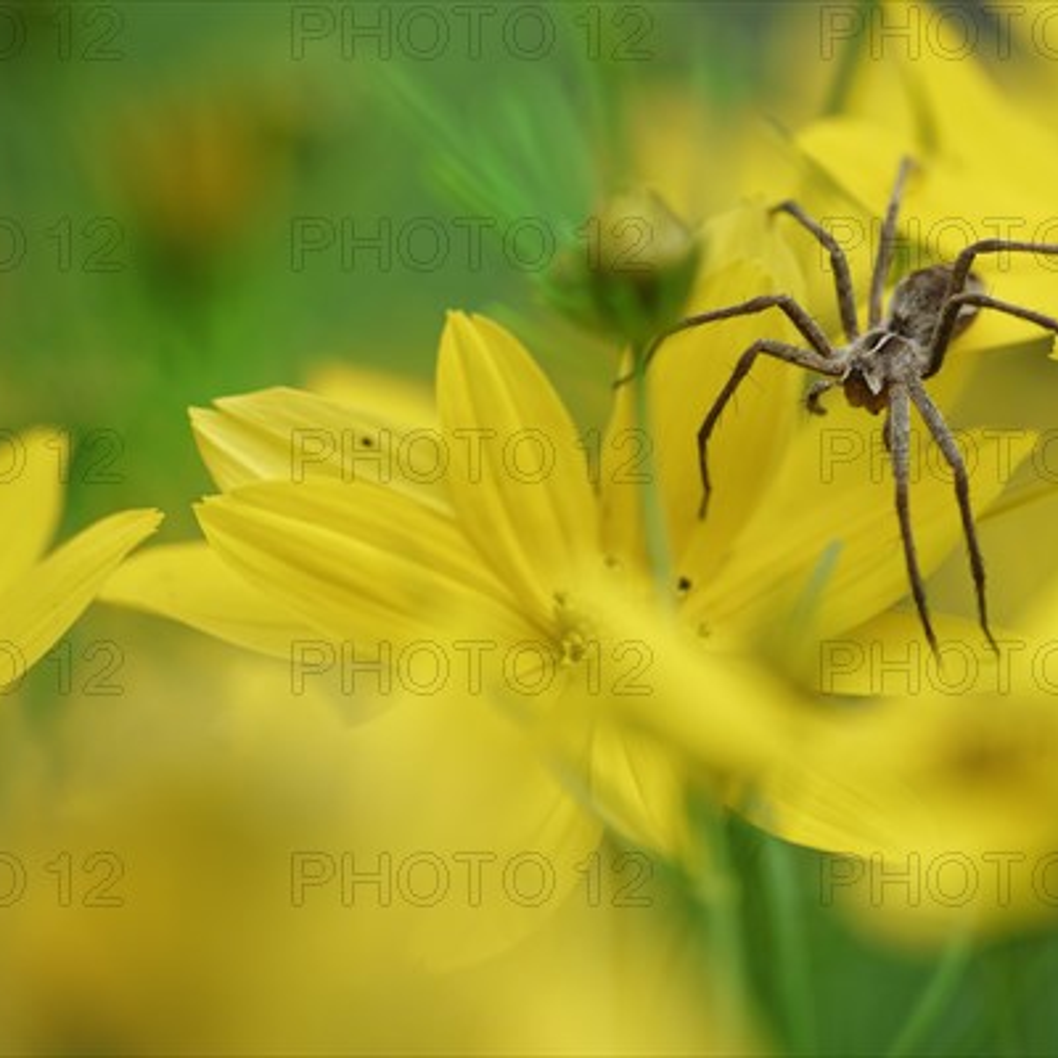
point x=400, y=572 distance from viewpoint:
24 centimetres.
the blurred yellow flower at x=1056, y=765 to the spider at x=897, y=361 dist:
5 centimetres.
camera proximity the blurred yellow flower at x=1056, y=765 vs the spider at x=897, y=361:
The blurred yellow flower.
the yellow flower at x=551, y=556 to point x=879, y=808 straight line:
4 centimetres.
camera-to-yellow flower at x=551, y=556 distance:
25 centimetres.
